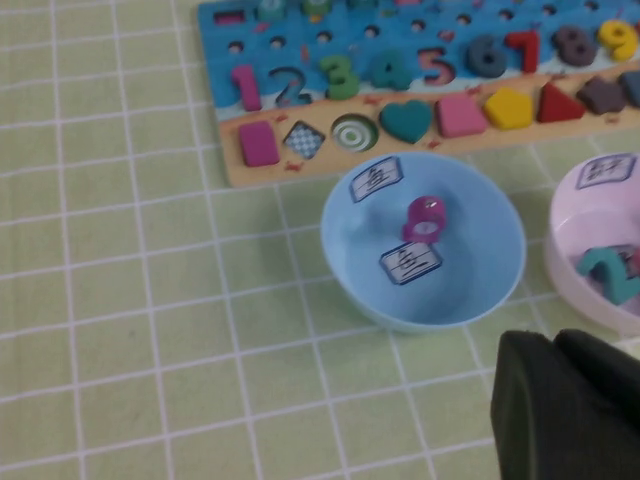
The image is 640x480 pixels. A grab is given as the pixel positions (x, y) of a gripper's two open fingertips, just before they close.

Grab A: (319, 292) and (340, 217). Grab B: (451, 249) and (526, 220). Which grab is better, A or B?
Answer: B

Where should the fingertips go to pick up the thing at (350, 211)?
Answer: [[467, 273], [525, 294]]

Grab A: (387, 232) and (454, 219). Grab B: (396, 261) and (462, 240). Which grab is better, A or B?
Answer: A

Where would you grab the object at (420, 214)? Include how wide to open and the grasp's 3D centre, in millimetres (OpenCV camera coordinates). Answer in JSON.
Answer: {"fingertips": [[393, 227], [451, 230]], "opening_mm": 38, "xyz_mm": [66, -11, 397]}

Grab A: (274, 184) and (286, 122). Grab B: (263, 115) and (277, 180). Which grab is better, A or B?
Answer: B

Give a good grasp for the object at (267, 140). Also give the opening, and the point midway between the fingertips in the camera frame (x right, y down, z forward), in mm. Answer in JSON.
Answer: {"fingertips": [[225, 154], [292, 143]], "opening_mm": 48, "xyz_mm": [-44, -69, 431]}

